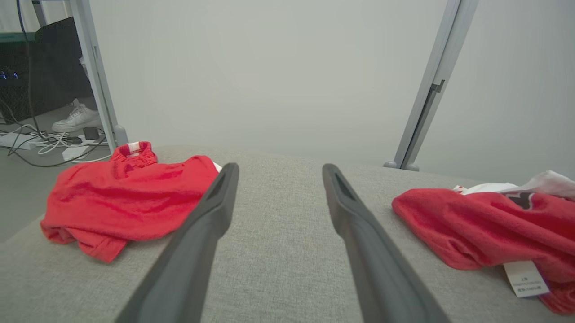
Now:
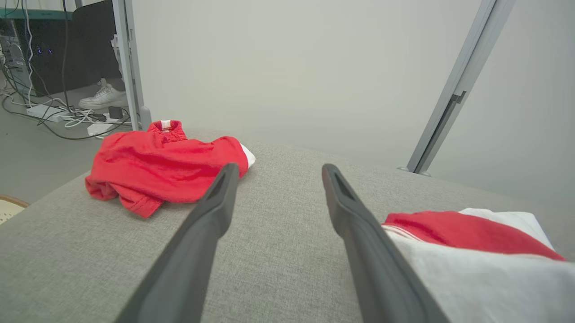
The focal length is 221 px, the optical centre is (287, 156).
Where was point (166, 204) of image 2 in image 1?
[132, 243]
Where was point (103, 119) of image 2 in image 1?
[78, 142]
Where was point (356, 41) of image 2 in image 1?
[329, 39]
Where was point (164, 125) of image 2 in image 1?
[132, 148]
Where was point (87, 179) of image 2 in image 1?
[42, 224]
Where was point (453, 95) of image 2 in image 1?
[433, 84]
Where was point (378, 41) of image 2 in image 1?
[351, 37]
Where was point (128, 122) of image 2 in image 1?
[105, 142]
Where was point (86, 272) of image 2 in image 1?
out of view
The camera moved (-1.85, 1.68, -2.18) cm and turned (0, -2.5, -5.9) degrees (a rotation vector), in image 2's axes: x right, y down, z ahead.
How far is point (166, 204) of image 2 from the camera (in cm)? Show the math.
Match in image 1: (132, 243)
Lens distortion: small
With the camera's turn undone = (132, 243) rotated by (0, 2.5, 5.9) degrees = (138, 225)
Shift in x = 138 − 166 = -28 px
Pixels from centre = 138 − 287 = -149 px
Depth = (focal length × move right − pixels from centre × move ahead) / shift = (221 × (-1.85) − (-149) × (-2.18)) / (-28) = (-408.85 − 324.82) / (-28) = -733.67 / (-28) = 26.2 cm
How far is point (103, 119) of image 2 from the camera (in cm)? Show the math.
Match in image 1: (78, 142)
Lens distortion: too large to triangulate
Estimated depth ≈ 113.4 cm
